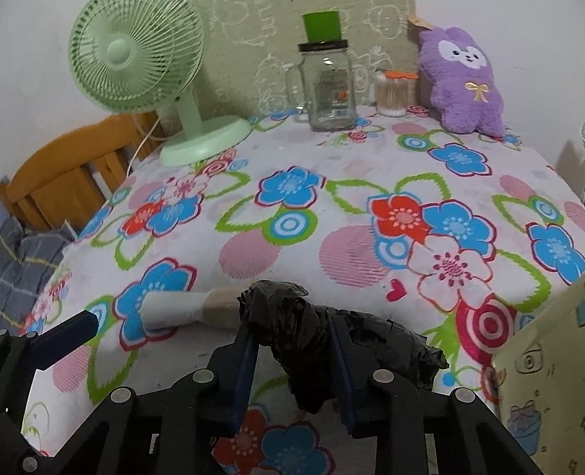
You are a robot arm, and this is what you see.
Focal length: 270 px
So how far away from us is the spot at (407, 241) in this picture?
The spot at (407, 241) has a depth from the camera of 204 mm.
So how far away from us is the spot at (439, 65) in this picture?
The spot at (439, 65) has a depth from the camera of 326 mm.
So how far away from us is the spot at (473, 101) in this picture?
The spot at (473, 101) has a depth from the camera of 309 mm.
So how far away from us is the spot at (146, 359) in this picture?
The spot at (146, 359) has a depth from the camera of 164 mm.
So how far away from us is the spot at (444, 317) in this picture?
The spot at (444, 317) has a depth from the camera of 152 mm.
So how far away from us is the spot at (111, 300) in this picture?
The spot at (111, 300) has a depth from the camera of 212 mm.
